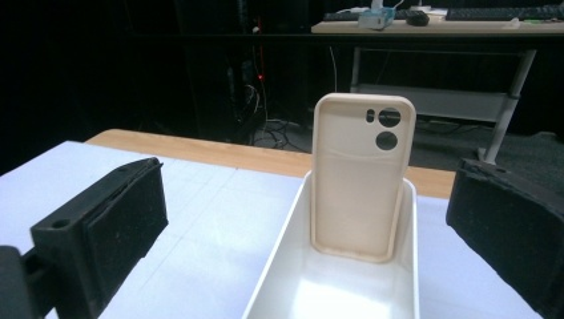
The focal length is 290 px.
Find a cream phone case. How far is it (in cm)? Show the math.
Location: (363, 122)
Endpoints: (312, 173), (401, 180)
Apparent span = √((401 − 312)² + (180 − 173)²) = 89 px
Real span ≈ 8.1 cm
Depth = focal length × real span / apparent span = 290 × 8.1 / 89 = 26.4 cm
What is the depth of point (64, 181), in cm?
46.7
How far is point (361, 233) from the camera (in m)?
0.295
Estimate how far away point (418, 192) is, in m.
0.400
